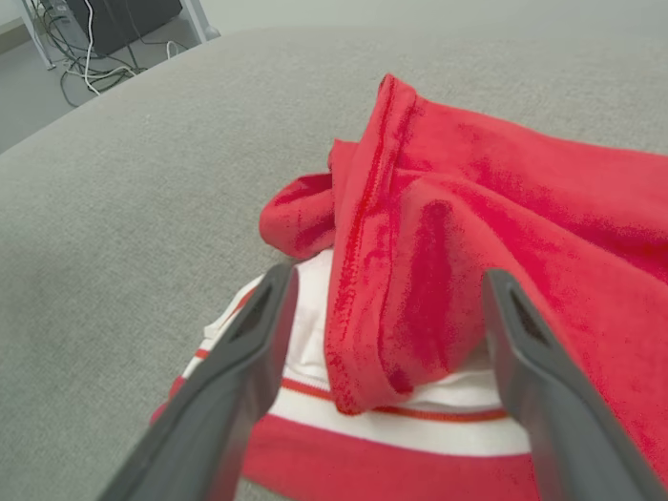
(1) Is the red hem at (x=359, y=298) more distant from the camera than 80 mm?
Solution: yes
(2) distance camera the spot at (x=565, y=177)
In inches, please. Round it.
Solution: 7
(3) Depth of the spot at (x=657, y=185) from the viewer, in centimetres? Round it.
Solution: 16
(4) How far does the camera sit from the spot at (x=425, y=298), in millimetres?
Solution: 140
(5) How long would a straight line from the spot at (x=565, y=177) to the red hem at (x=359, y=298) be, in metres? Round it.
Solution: 0.09
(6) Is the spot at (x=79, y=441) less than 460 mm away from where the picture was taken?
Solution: yes
